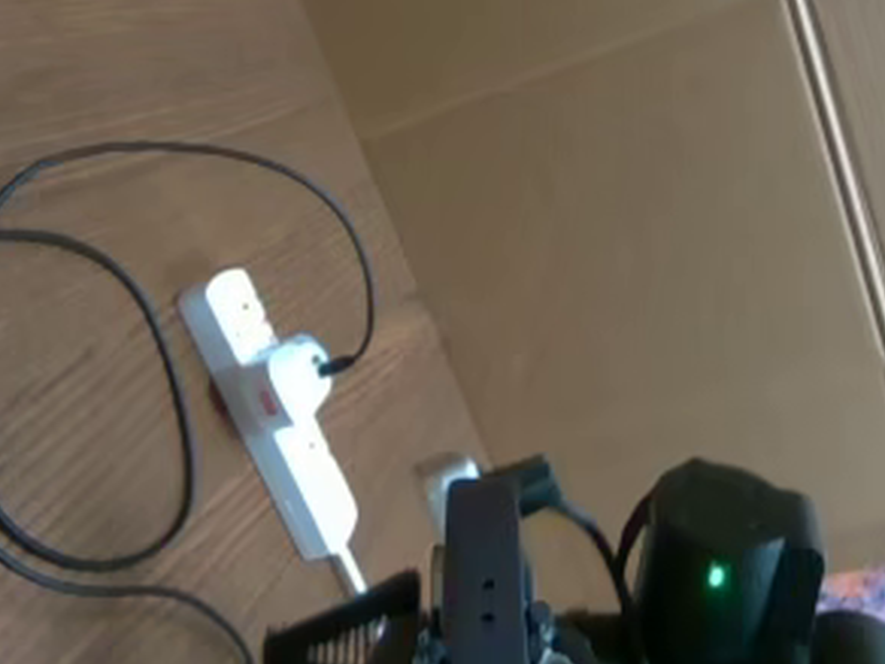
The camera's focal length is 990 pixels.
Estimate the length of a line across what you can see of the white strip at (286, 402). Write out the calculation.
Physical span: about 20.9 cm
Edges: (221, 271), (353, 535)
Span in the image = sqrt((353 - 221)^2 + (535 - 271)^2) = 295 px
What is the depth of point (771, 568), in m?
0.389
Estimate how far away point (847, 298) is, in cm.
94.7
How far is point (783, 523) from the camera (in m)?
0.394
